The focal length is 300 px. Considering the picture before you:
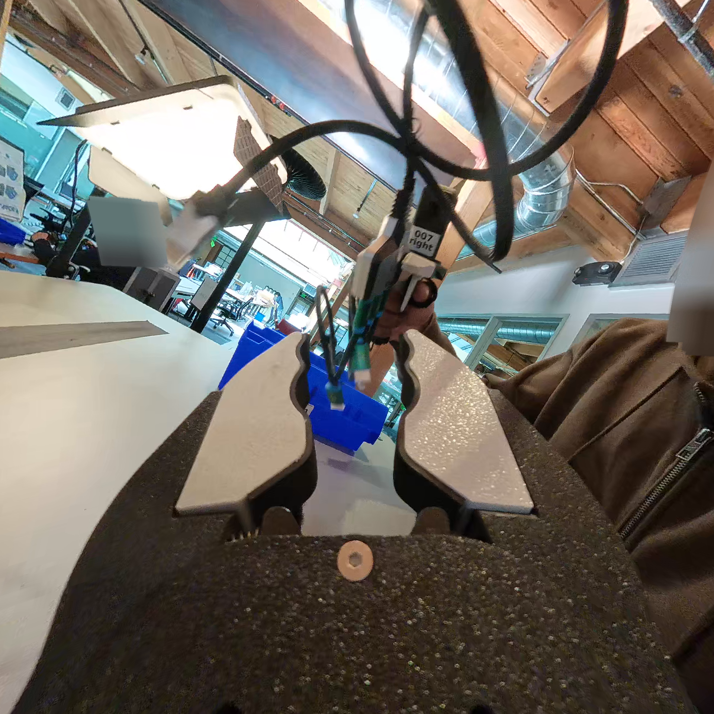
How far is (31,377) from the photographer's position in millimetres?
256

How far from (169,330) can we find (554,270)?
3280 mm

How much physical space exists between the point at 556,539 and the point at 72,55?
319.85 inches

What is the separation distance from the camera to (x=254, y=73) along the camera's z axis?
1.82 m

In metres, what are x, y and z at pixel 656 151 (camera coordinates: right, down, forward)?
(1.996, -1.370, 1.993)

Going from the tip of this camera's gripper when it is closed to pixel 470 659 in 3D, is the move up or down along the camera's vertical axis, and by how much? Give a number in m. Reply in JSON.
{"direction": "down", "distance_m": 0.050}

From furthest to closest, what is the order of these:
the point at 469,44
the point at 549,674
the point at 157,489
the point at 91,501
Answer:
the point at 91,501 → the point at 469,44 → the point at 157,489 → the point at 549,674

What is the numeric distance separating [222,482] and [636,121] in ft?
9.82

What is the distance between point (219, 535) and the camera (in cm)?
5.7

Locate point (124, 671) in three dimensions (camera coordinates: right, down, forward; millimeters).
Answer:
(-30, 41, 39)

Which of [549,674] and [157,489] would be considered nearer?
[549,674]

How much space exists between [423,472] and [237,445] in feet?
0.15

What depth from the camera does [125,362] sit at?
1.242 ft

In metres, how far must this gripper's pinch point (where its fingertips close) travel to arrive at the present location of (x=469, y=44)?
0.11

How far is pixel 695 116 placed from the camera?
173.2 cm

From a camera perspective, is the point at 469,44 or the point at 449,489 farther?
the point at 469,44

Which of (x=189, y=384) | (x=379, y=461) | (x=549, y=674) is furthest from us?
(x=379, y=461)

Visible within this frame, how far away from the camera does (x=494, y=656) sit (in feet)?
0.13

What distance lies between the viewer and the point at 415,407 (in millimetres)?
86

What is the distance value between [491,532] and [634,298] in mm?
2747

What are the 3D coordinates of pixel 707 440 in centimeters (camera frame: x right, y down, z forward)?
(32.0, 7.6, 27.4)

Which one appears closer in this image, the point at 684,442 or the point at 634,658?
the point at 634,658

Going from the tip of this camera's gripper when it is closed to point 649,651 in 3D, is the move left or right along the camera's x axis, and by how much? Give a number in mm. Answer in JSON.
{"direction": "right", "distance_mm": 43}

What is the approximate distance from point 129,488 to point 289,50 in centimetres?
262.3

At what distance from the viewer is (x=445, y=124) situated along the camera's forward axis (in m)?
2.00

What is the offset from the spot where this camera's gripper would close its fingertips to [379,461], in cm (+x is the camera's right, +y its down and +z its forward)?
(4.5, 21.2, 43.8)

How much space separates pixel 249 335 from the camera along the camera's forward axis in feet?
1.86
